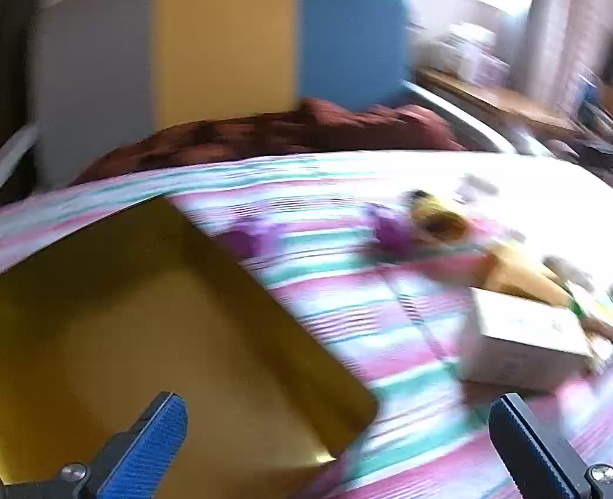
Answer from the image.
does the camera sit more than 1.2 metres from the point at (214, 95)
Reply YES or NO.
NO

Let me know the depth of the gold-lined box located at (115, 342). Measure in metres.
approx. 0.258 metres

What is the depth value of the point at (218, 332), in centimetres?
approx. 27.4 centimetres

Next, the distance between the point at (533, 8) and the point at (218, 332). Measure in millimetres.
approx. 1869 millimetres

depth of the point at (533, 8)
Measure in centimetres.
approx. 117.2 centimetres

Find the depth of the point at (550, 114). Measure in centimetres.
approx. 113.2 centimetres

